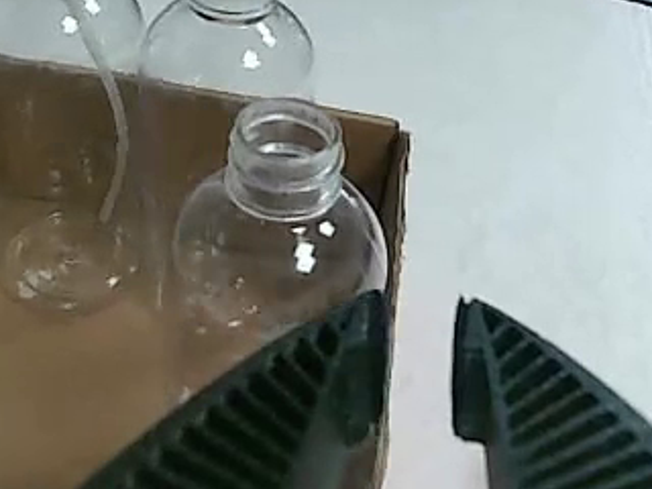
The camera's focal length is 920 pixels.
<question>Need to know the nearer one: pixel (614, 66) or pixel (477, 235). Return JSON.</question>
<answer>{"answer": "pixel (477, 235)"}</answer>
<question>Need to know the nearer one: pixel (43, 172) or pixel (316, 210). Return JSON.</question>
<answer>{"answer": "pixel (316, 210)"}</answer>
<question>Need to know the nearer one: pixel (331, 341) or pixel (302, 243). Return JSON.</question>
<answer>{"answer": "pixel (331, 341)"}</answer>
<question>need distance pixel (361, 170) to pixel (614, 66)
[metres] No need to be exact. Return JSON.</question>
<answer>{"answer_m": 0.18}</answer>
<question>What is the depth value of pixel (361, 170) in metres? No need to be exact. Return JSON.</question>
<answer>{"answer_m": 0.26}</answer>
